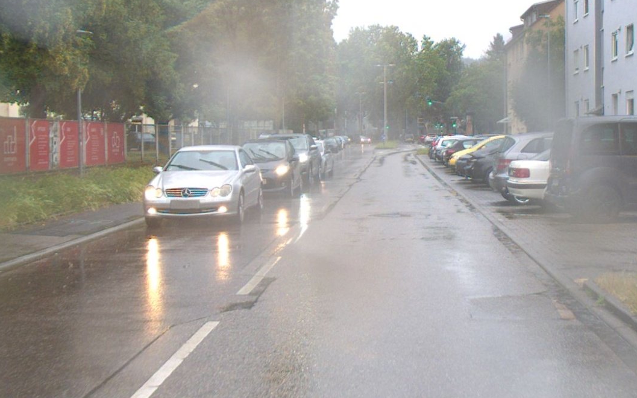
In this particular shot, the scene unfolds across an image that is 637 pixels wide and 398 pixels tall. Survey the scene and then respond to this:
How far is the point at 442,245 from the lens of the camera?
13137 millimetres

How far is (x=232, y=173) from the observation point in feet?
57.8

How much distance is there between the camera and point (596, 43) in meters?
48.4

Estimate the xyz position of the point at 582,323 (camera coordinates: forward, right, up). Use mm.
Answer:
(7782, 2126, -955)

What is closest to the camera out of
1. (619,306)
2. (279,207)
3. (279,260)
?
(619,306)

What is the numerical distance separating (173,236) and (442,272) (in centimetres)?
755

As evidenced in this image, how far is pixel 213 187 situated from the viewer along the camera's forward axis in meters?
17.2

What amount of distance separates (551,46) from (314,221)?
48.8 meters

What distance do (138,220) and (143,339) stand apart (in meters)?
10.7

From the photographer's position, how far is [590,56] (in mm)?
49561

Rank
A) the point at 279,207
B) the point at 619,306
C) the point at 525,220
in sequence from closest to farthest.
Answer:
1. the point at 619,306
2. the point at 525,220
3. the point at 279,207

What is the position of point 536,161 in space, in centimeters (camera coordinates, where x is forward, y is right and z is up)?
(1912, 433, 71)

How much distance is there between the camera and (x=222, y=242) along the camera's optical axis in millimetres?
17210

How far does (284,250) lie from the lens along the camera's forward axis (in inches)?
495

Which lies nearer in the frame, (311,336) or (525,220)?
(311,336)

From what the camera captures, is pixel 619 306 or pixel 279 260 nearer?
pixel 619 306

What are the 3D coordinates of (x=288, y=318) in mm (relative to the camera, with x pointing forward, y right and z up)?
(8082, -245, -930)

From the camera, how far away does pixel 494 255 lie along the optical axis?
1190 cm

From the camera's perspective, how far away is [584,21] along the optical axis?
51031 millimetres

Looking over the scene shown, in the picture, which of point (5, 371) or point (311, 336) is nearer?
point (311, 336)

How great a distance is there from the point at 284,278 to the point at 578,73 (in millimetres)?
45854

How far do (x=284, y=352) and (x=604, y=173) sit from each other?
436 inches

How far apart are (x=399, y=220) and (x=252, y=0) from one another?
2149cm
